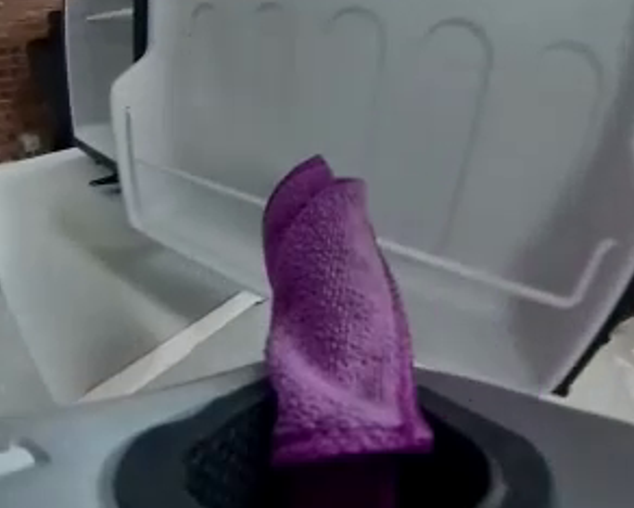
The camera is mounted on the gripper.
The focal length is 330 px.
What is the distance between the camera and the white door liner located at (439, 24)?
13.5 cm

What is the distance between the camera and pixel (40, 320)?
25.8 cm

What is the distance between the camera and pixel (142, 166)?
23.3 cm

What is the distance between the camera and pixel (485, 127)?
14.7 cm

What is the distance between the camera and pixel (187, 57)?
21.0 cm

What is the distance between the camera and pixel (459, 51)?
13.7 cm

